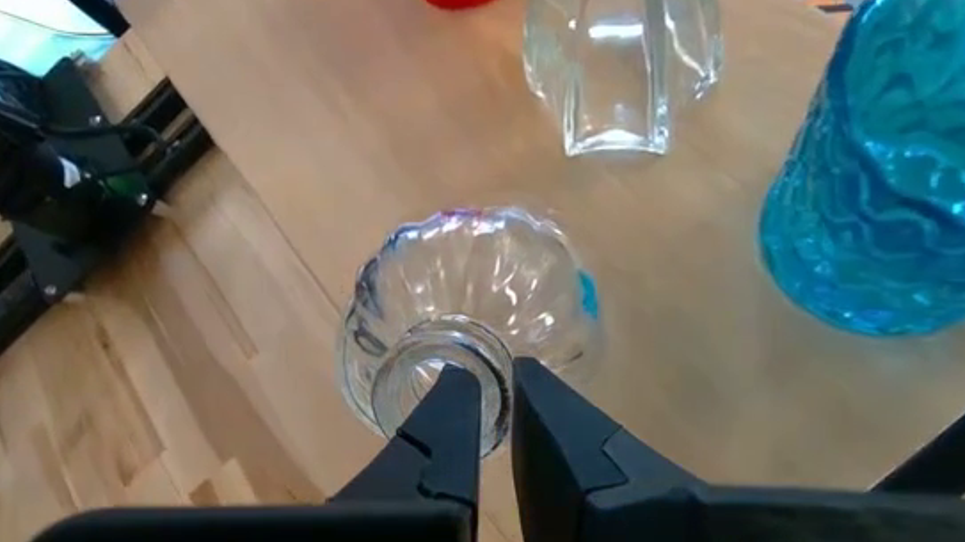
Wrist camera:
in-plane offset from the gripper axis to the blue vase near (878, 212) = Right by 75 mm, up by 30 mm.
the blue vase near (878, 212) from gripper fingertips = 82 mm.
